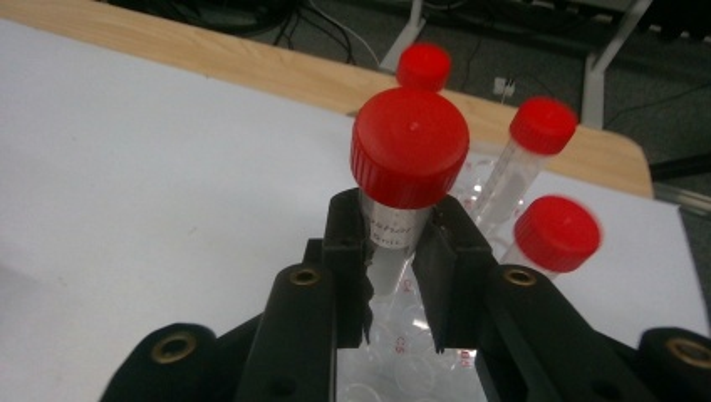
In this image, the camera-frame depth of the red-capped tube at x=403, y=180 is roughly 52 mm.
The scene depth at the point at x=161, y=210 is 248 mm.
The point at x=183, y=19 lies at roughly 1344 mm from the camera.
